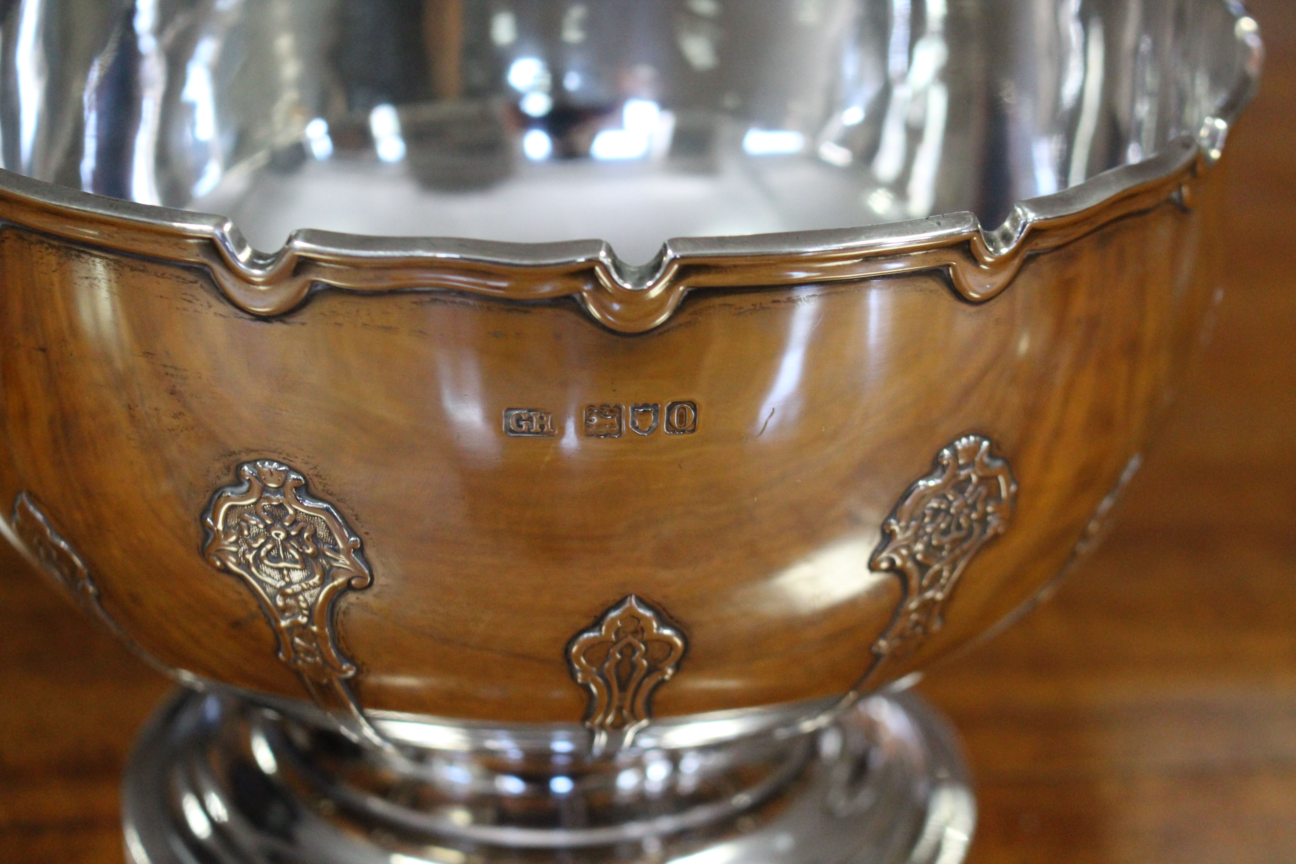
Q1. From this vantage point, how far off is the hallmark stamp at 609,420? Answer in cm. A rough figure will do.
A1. 31 cm

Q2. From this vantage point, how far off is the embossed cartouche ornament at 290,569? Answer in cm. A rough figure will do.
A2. 33 cm

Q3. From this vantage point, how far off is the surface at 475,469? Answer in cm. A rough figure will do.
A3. 31 cm

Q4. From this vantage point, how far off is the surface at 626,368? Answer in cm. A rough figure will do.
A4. 30 cm

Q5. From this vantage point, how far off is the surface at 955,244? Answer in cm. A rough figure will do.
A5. 31 cm

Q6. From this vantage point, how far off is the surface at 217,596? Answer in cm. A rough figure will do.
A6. 34 cm

